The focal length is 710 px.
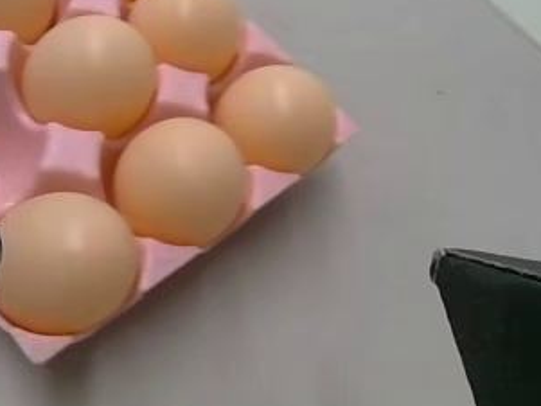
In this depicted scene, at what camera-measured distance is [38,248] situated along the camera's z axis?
0.176 metres

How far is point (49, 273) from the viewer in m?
0.174

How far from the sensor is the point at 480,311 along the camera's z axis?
0.096 metres

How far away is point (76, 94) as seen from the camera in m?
0.206

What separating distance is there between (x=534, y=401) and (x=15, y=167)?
0.541ft

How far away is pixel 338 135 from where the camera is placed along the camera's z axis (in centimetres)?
24.5

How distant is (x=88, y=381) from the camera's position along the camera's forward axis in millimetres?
200

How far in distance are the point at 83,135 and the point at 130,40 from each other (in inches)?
1.32

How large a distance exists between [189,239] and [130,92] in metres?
0.049

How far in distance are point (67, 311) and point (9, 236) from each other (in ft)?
0.084

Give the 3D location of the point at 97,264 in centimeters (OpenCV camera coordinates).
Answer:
(-4.4, 1.6, 17.7)

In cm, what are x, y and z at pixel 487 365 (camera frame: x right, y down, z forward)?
(2.7, 2.1, 9.4)

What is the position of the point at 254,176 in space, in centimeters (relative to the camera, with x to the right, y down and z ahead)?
(-0.6, -0.8, 22.5)

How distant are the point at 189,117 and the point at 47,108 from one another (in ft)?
0.152

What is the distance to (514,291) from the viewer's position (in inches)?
3.43

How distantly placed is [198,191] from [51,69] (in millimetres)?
59

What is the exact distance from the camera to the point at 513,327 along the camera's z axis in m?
0.088

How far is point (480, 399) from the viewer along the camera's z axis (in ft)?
0.316
